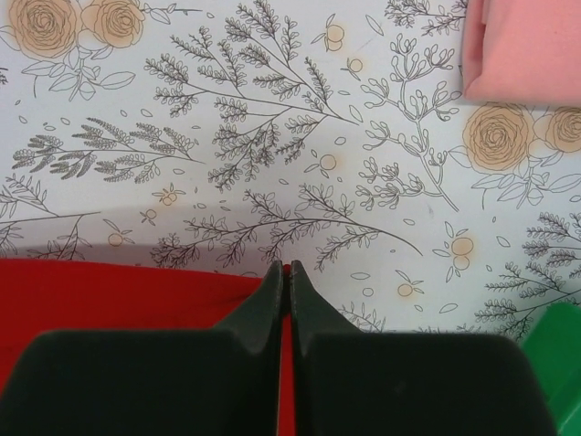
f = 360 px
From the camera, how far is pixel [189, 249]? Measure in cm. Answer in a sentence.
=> The range from the camera to pixel [189, 249] is 21.4 centimeters.
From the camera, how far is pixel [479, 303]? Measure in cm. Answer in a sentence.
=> The range from the camera to pixel [479, 303] is 21.6 centimeters.
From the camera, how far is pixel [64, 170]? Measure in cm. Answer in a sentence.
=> The range from the camera to pixel [64, 170] is 20.9 centimeters.
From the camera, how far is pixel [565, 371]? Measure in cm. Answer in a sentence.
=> The range from the camera to pixel [565, 371] is 17.8 centimeters.
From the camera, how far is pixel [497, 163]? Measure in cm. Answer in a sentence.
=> The range from the camera to pixel [497, 163] is 20.4 centimeters.
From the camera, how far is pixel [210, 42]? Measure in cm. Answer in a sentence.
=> The range from the camera to pixel [210, 42] is 19.7 centimeters.
